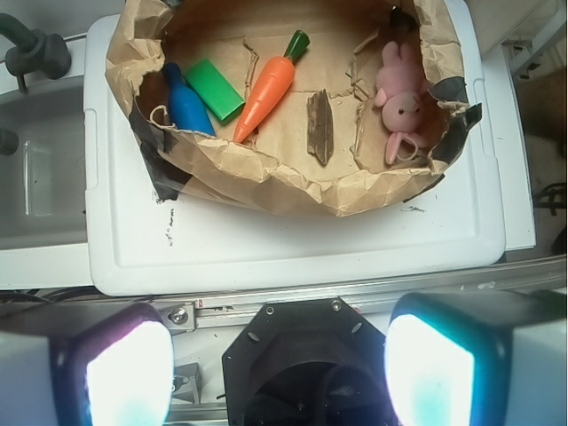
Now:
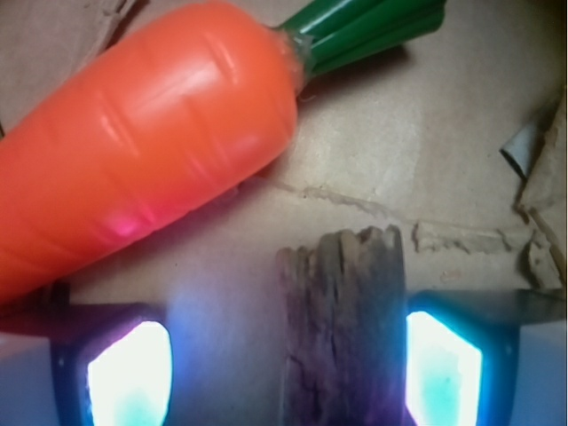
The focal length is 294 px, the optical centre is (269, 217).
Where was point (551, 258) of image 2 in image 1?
[363, 94]
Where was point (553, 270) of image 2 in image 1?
[365, 97]
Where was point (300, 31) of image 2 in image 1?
[289, 57]
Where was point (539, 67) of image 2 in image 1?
[354, 46]
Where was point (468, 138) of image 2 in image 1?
[334, 71]
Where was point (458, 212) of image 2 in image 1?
[335, 89]
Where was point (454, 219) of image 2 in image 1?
[334, 91]
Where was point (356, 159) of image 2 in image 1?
[308, 82]
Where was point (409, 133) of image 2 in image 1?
[319, 74]
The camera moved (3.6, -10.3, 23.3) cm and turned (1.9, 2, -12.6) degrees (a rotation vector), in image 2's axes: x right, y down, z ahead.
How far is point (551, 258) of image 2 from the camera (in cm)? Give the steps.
Same point in image 1: (363, 94)
Lens distortion: too large to triangulate
Depth ≈ 6.8 cm
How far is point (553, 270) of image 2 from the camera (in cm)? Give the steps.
Same point in image 1: (365, 97)
Lens distortion: too large to triangulate
Depth ≈ 6.9 cm
